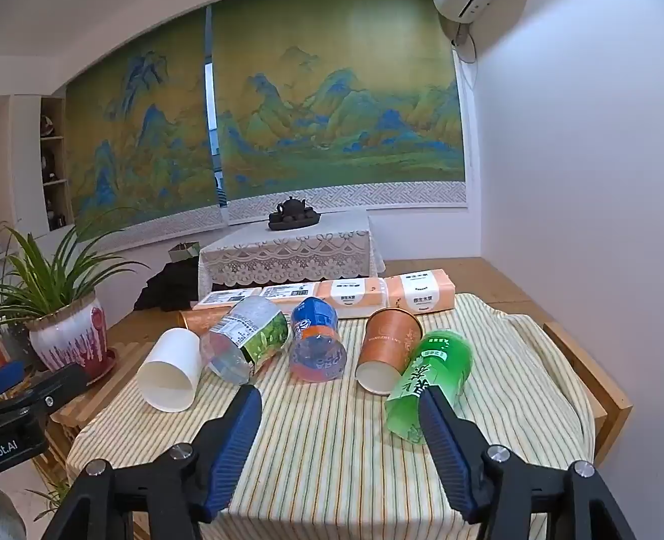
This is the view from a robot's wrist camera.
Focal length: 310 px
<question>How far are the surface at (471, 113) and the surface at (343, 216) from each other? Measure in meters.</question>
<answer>1.023m</answer>
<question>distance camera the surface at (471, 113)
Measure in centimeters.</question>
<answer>156.1cm</answer>
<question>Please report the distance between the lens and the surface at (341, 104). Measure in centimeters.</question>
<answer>162.8cm</answer>
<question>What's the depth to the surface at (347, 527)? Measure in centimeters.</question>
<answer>17.5cm</answer>
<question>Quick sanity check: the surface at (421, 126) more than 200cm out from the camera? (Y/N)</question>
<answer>N</answer>
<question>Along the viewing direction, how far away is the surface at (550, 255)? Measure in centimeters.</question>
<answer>102.0cm</answer>
